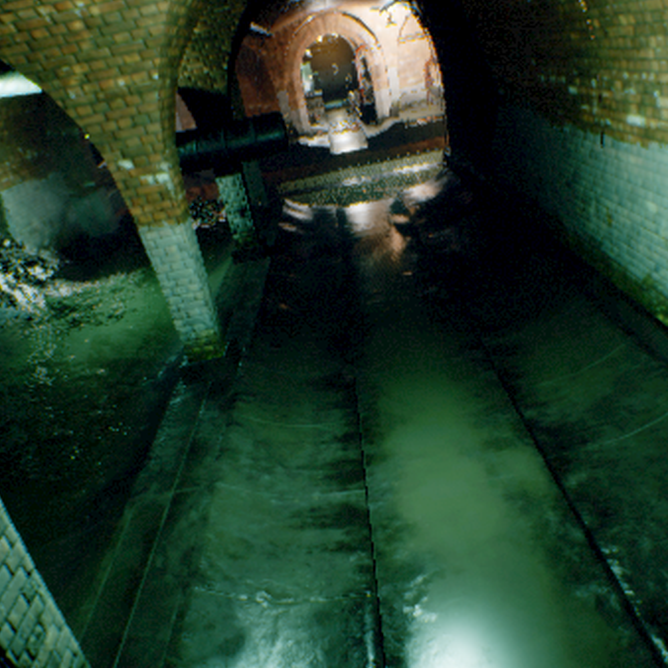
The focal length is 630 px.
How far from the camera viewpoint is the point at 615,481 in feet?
16.3

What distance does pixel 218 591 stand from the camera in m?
4.40

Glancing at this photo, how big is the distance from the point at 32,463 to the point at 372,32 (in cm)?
2611

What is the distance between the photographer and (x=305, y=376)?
7.86 meters

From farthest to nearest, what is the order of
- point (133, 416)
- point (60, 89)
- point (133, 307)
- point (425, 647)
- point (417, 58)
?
point (417, 58) → point (133, 307) → point (133, 416) → point (60, 89) → point (425, 647)

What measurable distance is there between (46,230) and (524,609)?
1391 centimetres

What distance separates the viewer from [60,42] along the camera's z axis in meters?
5.84

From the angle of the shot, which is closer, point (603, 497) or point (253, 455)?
point (603, 497)

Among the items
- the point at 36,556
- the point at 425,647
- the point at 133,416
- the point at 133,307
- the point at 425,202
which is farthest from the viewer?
the point at 425,202

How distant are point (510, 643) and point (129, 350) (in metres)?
8.13

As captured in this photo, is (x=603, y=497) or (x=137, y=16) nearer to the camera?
(x=603, y=497)

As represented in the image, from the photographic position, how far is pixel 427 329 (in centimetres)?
890

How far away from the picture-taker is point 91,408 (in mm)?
8720

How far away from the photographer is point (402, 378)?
7.69 m

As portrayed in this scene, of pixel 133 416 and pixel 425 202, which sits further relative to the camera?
pixel 425 202

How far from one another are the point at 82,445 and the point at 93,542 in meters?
2.33

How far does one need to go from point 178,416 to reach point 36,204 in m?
9.94

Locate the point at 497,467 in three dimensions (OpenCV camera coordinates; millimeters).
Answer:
(1519, 1254, 5699)

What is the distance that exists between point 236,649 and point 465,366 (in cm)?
460

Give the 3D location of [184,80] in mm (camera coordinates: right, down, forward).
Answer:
(-2381, -4019, 10888)

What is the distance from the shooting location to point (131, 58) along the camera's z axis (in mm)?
6026

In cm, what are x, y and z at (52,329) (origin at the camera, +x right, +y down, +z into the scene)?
(-514, -2, 1189)

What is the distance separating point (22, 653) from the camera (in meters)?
2.71
